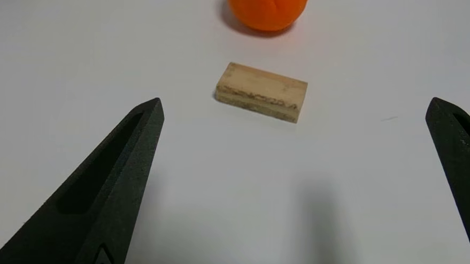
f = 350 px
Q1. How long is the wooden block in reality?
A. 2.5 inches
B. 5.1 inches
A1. A

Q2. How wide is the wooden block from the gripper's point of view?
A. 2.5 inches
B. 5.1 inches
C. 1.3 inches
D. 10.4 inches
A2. C

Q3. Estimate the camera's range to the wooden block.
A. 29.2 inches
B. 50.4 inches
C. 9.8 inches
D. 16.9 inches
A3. C

